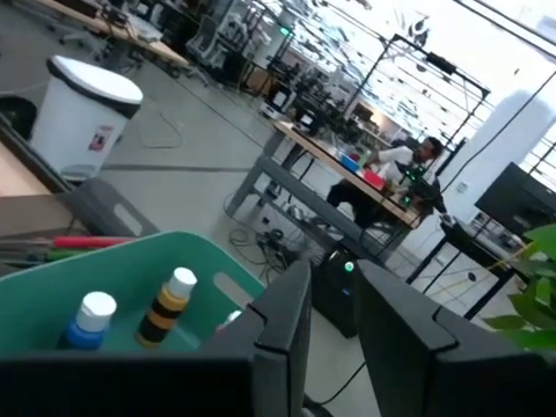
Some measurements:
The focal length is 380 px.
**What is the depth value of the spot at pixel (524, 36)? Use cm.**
Approximately 363.8 centimetres

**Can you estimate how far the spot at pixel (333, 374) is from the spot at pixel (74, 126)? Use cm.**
Approximately 186.6 centimetres

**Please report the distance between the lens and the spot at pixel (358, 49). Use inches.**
Approximately 175.0 inches

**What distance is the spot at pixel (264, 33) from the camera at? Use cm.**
Approximately 490.4 centimetres

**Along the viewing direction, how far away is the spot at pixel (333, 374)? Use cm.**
Approximately 200.9 centimetres

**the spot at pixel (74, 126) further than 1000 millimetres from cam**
Yes

